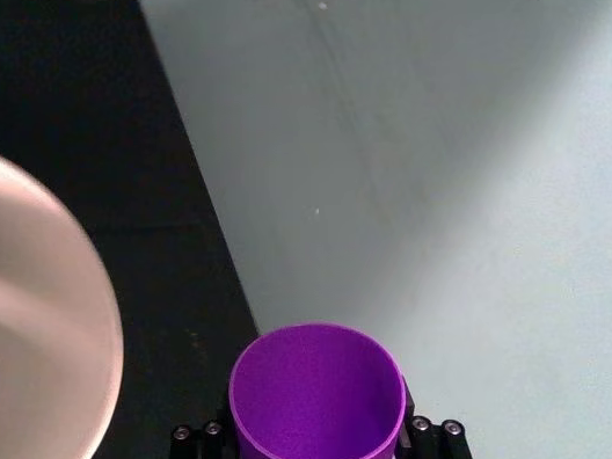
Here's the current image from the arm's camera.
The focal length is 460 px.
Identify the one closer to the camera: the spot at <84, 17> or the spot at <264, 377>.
The spot at <264, 377>.
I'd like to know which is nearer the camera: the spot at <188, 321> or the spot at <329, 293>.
The spot at <188, 321>.
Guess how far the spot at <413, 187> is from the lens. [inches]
28.9 in.
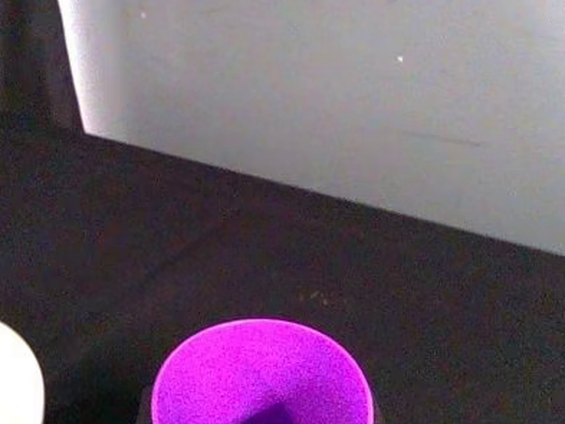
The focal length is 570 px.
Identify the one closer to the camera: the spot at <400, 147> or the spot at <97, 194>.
The spot at <97, 194>.
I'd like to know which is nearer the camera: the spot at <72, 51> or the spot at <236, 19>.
The spot at <236, 19>.
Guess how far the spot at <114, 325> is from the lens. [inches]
12.4 in.
